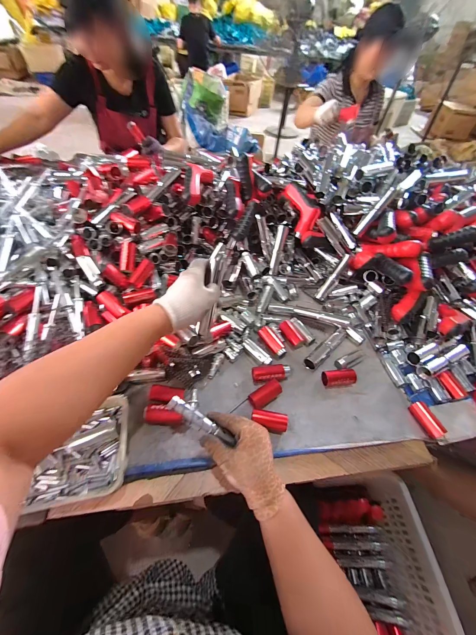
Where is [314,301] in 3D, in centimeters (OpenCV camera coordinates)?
(19.4, -4.1, 64.7)

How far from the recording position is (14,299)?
46.8 cm

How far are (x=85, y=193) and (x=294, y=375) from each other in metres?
0.632

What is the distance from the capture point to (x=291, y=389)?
497 mm

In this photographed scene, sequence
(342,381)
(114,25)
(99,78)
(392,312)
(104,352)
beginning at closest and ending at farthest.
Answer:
(104,352) < (342,381) < (392,312) < (114,25) < (99,78)

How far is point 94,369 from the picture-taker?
0.300m

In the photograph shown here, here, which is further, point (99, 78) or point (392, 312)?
point (99, 78)

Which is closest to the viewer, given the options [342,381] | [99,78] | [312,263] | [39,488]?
[39,488]

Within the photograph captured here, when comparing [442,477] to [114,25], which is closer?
[442,477]

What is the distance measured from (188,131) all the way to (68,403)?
2069 mm

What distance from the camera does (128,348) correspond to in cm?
32.0

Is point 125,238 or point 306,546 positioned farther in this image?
point 125,238

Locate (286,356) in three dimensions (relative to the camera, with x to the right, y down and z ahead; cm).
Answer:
(10.6, 8.4, 55.3)

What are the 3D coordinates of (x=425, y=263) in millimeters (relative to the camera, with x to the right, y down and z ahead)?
(416, -120, 566)

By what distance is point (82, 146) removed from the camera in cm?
198.5

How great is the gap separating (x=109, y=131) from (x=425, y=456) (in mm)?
1515

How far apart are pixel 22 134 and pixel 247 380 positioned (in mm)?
1231

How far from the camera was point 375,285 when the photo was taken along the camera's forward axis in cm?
61.8

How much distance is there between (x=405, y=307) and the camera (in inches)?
21.81

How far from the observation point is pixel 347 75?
1225mm

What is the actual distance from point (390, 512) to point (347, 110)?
4.250 ft

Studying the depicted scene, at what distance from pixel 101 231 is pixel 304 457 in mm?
601

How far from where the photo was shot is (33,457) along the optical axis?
26.0 centimetres
